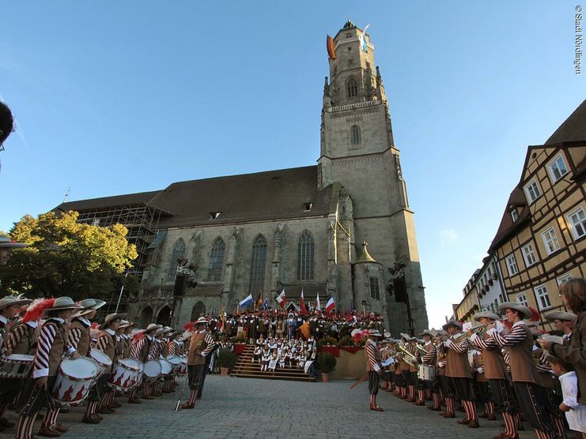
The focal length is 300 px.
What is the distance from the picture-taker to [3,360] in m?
4.07

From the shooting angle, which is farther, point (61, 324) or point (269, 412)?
point (269, 412)

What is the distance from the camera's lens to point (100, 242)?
2200 cm

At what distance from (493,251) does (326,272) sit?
11457 millimetres

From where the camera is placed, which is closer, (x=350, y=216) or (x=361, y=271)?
(x=361, y=271)

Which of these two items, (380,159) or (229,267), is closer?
(229,267)

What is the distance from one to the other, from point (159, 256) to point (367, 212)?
2000 centimetres

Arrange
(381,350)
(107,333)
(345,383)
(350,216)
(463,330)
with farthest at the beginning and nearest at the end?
(350,216)
(345,383)
(381,350)
(463,330)
(107,333)

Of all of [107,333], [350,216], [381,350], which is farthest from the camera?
[350,216]

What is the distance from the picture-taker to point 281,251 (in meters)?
25.2

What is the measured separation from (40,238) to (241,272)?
14352mm

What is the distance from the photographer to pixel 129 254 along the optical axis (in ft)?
80.3

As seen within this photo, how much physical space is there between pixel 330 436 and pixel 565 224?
13778 millimetres

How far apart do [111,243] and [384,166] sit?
986 inches

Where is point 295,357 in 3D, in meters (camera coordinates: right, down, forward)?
(0.11, 6.66, 14.55)

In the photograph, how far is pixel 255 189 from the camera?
110ft

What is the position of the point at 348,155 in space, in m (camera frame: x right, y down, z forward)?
(5.78, -6.73, 31.50)

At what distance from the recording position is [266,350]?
14945mm

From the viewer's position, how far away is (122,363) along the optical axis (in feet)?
18.9

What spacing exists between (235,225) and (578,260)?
76.5 feet

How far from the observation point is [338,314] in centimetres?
1825

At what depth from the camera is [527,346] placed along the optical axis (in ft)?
14.2

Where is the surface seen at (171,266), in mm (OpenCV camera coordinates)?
(-11248, 4346, 27844)
